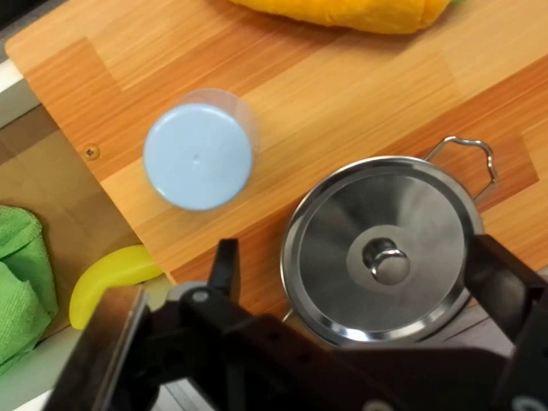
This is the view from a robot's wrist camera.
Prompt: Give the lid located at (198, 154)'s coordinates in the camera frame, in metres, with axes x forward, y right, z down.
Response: (0.154, -0.031, -0.019)

